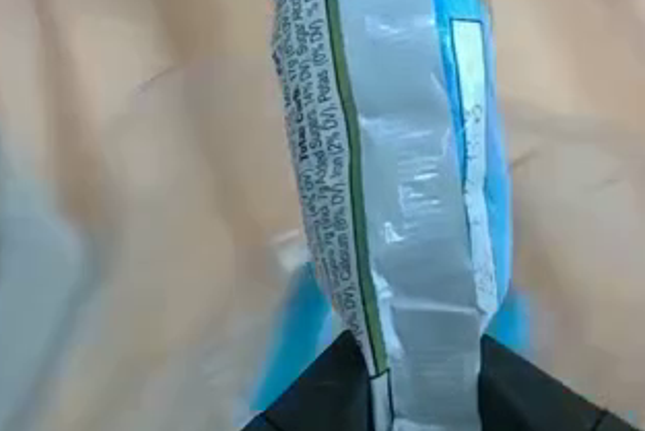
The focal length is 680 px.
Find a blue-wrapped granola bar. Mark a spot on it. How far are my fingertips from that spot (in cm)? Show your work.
Where the fingertips would meet: at (427, 366), depth ≈ 10.9 cm
Blue-wrapped granola bar: at (396, 128), depth ≈ 8.9 cm
Ahead = object depth − fingertip depth = 8.9 − 10.9 = -2.0 cm
Right of the fingertips ≈ -0.6 cm
Down from the fingertips ≈ -3.5 cm
Distance = √(ahead² + right² + down²) = √((-2.0)² + (-0.6)² + (-3.5)²) = 4.1 cm
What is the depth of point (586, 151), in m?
0.30
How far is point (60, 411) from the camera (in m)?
0.28
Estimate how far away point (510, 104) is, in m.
0.32
